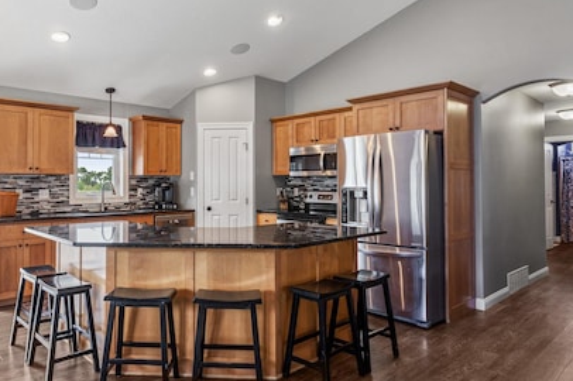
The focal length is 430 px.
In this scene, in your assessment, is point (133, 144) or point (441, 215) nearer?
point (441, 215)

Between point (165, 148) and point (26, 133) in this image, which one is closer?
point (26, 133)

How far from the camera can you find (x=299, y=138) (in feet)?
19.8

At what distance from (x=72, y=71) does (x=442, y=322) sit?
4867mm

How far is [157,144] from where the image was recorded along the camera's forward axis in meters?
6.10

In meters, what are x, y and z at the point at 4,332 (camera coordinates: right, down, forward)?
(-2.52, 1.27, 3.57)

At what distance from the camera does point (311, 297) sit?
2.77 m

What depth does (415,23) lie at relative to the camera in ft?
17.3

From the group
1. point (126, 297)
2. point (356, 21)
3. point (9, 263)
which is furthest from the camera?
point (356, 21)

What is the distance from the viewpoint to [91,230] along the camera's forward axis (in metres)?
3.32

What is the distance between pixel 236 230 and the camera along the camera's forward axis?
3.49 m

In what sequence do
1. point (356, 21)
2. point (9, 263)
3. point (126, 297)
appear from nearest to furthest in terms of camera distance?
point (126, 297), point (9, 263), point (356, 21)

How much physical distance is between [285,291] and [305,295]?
26 centimetres

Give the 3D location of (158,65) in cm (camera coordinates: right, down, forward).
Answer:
(-160, -157, 521)

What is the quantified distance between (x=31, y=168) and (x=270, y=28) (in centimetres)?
327

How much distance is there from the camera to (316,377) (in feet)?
9.97

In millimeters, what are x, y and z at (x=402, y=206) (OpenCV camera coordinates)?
(1092, 152, 4368)

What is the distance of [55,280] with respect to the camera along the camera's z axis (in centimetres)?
300

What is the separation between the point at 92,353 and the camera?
292 centimetres

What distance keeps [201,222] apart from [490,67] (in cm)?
395

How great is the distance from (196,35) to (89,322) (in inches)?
127

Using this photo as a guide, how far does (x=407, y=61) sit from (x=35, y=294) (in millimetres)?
4626

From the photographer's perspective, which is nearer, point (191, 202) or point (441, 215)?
point (441, 215)
